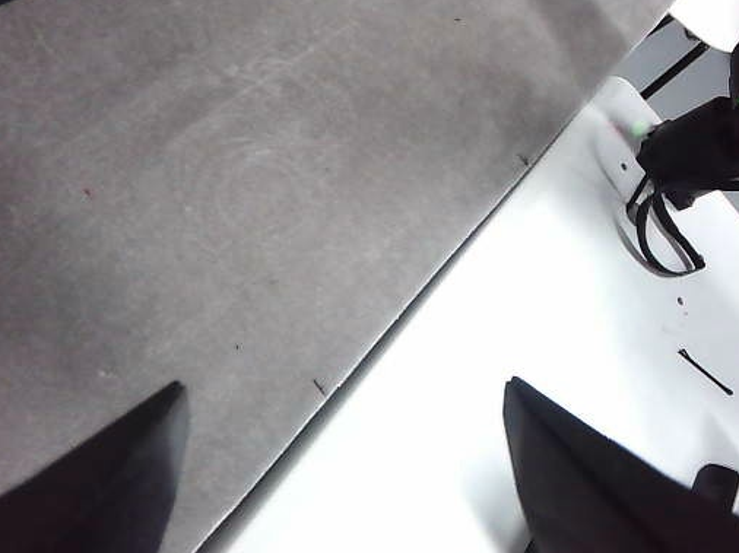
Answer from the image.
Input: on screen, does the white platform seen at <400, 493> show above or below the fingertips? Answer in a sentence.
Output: In the photo, the white platform seen at <400, 493> is below the fingertips.
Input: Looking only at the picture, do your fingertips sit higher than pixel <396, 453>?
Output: Yes.
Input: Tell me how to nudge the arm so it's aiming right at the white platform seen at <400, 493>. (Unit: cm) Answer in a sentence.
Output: Move 2.5 cm to the right and 16.1 cm down to align with the white platform seen at <400, 493>.
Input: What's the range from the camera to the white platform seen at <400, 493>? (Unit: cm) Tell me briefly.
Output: The white platform seen at <400, 493> sits about 32.7 cm away.
